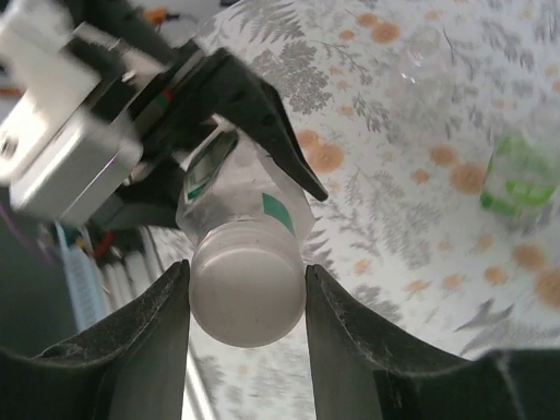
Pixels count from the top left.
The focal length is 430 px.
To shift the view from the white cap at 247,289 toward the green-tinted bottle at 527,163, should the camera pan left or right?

right

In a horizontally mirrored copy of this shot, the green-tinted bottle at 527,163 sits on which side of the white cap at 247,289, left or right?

left

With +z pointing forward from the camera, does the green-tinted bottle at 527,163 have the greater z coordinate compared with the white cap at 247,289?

yes

